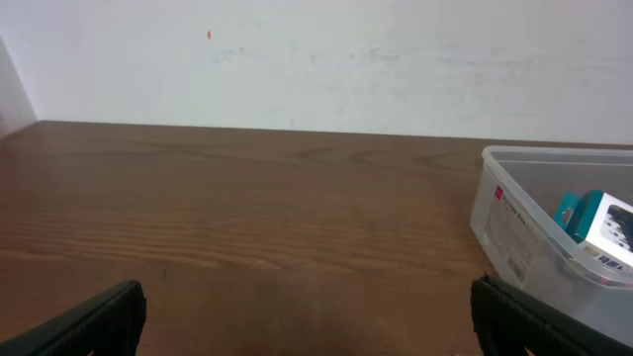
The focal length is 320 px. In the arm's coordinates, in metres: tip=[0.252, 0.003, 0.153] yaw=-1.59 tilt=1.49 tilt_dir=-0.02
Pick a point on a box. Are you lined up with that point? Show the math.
Box: at (541, 262)
Going straight down, the gripper lands: below the picture
Error right in the picture ≈ 0.183 m
Error up in the picture ≈ 0.119 m
Picture right, in the arm's axes = (cos(yaw), sin(yaw)) = (cos(-1.59), sin(-1.59)) = (-0.019, -1.000)
Picture up, in the arm's axes = (-sin(yaw), cos(yaw)) = (1.000, -0.019)
Move = error right × picture right + error up × picture up = 0.183 × (-0.019, -1.000) + 0.119 × (1.000, -0.019) = (0.116, -0.185) m
Goal = tip + move = (0.252, 0.003) + (0.116, -0.185) = (0.368, -0.182) m
Length of the move = √(0.116² + (-0.185)²) = 0.218 m
Lined up (within 0.02 m)? 0.218 ≥ 0.02, so no
